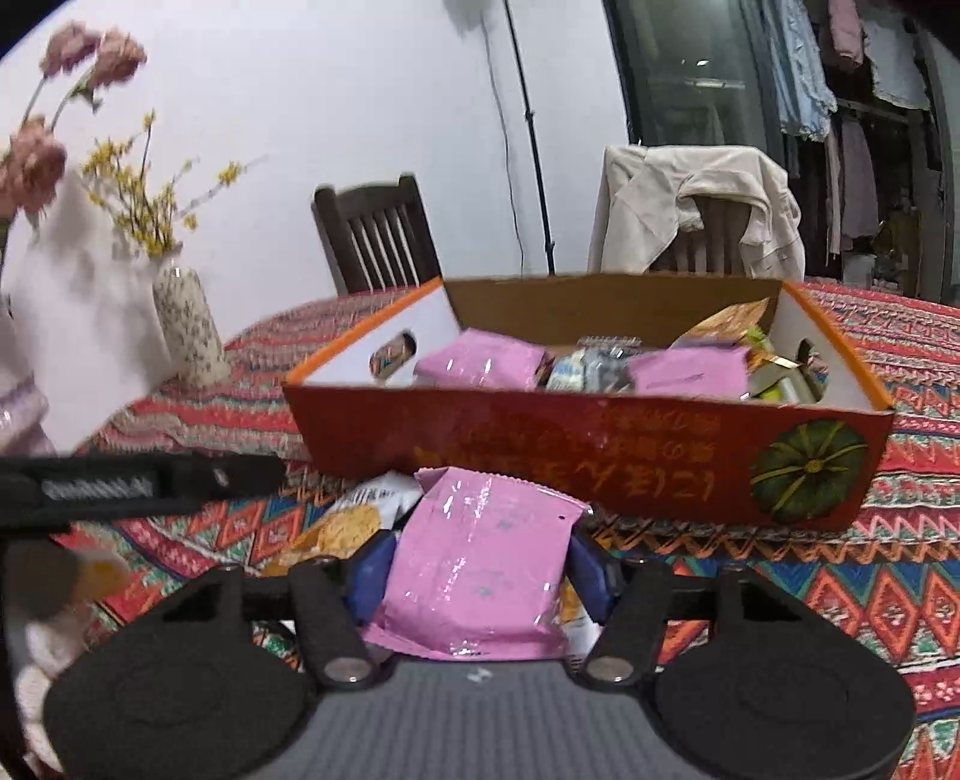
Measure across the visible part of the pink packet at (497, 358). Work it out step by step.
True size: about 7.7 cm
Endpoints: (424, 356), (543, 360)
Apparent size = sqrt((543 - 424)^2 + (360 - 356)^2) = 119 px
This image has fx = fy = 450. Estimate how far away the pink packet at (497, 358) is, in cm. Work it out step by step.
Distance from the camera = focal length * true size / apparent size = 450 * 7.7 / 119 = 29.1 cm
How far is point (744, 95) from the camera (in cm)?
125.5
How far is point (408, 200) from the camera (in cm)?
108.5
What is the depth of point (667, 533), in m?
0.196
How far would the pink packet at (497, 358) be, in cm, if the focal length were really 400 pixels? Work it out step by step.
Distance from the camera = focal length * true size / apparent size = 400 * 7.7 / 119 = 25.9 cm
